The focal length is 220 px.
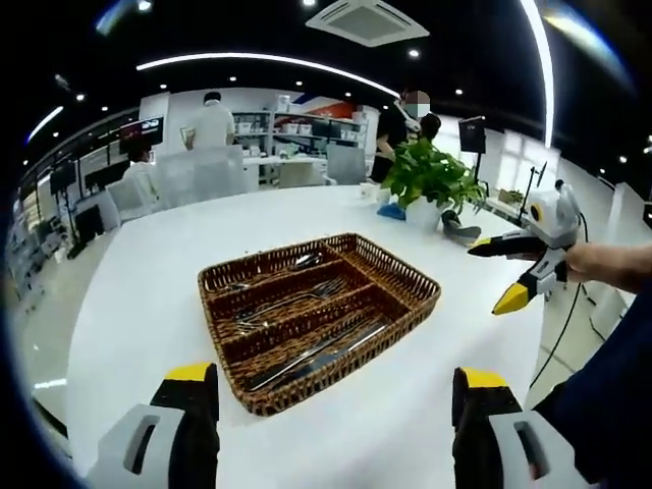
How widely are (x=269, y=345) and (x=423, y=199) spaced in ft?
2.14

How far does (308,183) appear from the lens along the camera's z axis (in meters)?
2.80

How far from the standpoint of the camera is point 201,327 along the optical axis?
10.53 inches

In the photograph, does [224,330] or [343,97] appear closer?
[224,330]

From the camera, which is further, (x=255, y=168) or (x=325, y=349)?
(x=255, y=168)

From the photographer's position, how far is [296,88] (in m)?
3.51

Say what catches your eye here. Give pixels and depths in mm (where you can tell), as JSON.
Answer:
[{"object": "round white table", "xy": [132, 307]}, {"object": "brown wicker cutlery tray", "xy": [413, 283], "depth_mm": 392}, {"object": "potted green plant", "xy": [430, 178], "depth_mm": 590}]

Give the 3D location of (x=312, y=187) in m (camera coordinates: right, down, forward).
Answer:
(-0.137, -0.401, 1.084)

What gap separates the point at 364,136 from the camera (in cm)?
462.6

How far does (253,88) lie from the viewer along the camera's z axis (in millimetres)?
3066

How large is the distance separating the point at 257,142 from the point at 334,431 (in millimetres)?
4530

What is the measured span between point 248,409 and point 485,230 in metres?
1.15

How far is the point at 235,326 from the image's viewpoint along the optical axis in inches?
10.99

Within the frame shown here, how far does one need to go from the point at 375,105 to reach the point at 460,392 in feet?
20.08

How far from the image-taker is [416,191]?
63.9 cm

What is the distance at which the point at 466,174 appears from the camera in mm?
547

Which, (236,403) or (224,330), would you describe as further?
(224,330)

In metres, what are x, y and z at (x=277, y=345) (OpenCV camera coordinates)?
(-0.080, 0.109, 0.263)
